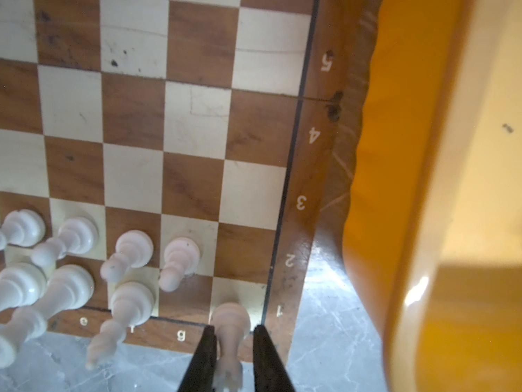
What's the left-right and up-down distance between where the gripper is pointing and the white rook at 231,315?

Left: 0.1 cm and up: 0.3 cm

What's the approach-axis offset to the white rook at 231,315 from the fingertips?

About 0.9 cm

